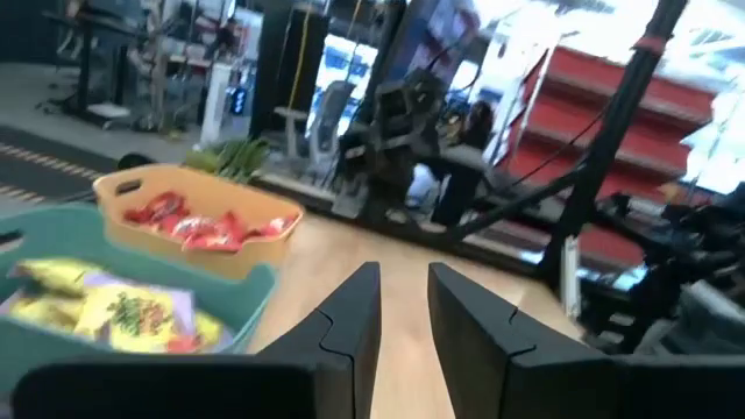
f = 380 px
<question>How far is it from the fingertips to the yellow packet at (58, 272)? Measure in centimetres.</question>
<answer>~29.7 cm.</answer>
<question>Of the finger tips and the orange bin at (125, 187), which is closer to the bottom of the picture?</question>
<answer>The finger tips.</answer>
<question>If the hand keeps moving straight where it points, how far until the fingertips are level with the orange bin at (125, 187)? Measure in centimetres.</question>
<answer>~31.9 cm.</answer>
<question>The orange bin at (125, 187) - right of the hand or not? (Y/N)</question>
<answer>N.</answer>
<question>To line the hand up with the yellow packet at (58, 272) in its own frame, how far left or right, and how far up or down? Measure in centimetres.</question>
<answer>24.5 cm left, 8.0 cm down.</answer>
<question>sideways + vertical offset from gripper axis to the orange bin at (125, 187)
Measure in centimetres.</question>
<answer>30.1 cm left, 6.4 cm down.</answer>
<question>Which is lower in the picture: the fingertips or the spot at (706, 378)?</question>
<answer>The spot at (706, 378).</answer>
